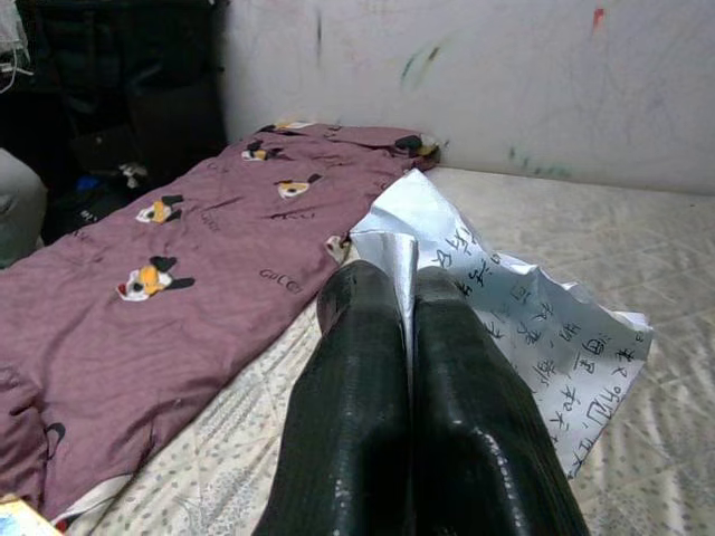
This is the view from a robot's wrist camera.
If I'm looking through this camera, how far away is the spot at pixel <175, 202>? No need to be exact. About 44 inches
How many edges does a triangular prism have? A triangular prism has nine edges.
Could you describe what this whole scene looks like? A black gripper reaches over a pale patterned bedcover toward a creased white sheet with dark handwriting. To the left is a mauve blanket with cartoon characters on it, and dark items sit in the corner behind it. The wall at the back is whitish with a few green and red marks.
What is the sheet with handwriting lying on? The pale patterned cloth
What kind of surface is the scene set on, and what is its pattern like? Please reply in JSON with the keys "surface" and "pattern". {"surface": "a bed-like surface covered with a pale cloth", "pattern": "small floral or speckled print"}
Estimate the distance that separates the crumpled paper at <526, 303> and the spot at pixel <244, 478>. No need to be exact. About 19 inches
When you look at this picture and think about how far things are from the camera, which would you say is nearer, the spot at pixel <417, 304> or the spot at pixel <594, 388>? The spot at pixel <417, 304>
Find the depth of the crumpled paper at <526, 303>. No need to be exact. About 4 inches
